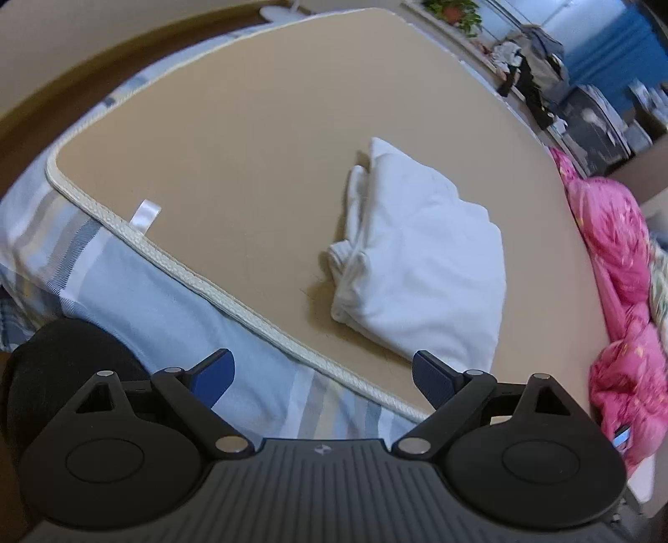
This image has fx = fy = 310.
Determine whether the point at [177, 286] or the point at [277, 242] is closer to the camera. The point at [177, 286]
How far from the camera would you say the tan mat at [234, 138] is? Answer in millimeters. 332 mm
How far is the point at [522, 99] from where the picture was taken? Answer in millimeters. 1606 mm
From where this photo was taken, how far away is the point at [256, 69]? Answer in millimeters. 411 mm
